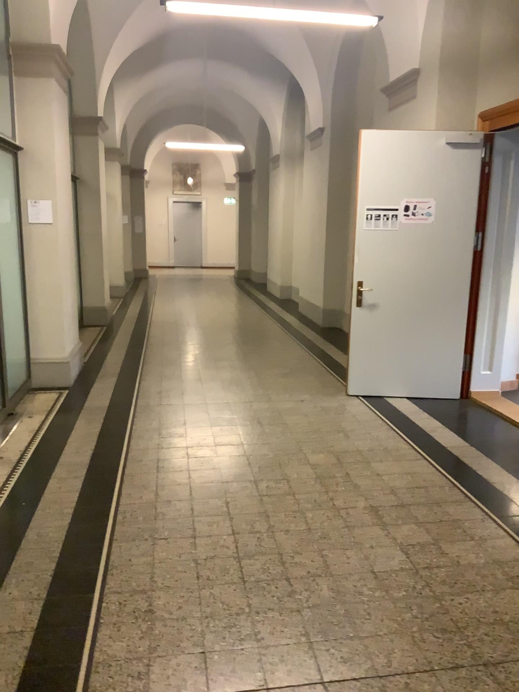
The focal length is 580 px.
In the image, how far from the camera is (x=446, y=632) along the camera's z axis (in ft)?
7.34

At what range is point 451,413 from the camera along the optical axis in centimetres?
486

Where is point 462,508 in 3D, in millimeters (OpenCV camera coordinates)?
(1146, 955, 3240)

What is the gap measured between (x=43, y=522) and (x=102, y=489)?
0.43 metres

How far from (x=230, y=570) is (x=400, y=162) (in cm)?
373

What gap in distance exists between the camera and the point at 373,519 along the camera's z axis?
310 centimetres

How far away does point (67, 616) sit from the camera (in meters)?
2.29

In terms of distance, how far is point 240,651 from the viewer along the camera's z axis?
2.13 meters

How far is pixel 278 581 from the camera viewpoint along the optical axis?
8.34ft

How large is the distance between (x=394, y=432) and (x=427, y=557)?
1.70 meters

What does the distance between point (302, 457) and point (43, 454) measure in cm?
175

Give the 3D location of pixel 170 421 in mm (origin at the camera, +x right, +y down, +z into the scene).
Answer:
(-695, 657, 4547)

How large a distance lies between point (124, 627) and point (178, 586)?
1.01 ft

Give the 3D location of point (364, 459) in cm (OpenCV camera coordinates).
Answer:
(72, 82, 389)

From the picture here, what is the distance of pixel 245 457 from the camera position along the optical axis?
3.90m

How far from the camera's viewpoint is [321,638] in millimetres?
2205

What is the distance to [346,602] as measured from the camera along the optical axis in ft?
7.88
